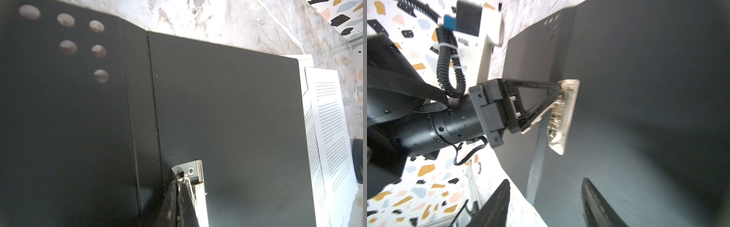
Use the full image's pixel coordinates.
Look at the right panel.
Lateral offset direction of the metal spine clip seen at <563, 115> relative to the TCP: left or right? Relative to the gripper, the metal spine clip seen at <563, 115> is on the right.
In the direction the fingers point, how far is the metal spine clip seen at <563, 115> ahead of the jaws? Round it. Only counting the approach direction, the metal spine clip seen at <563, 115> is forward of the fingertip plane by 0.10 m.
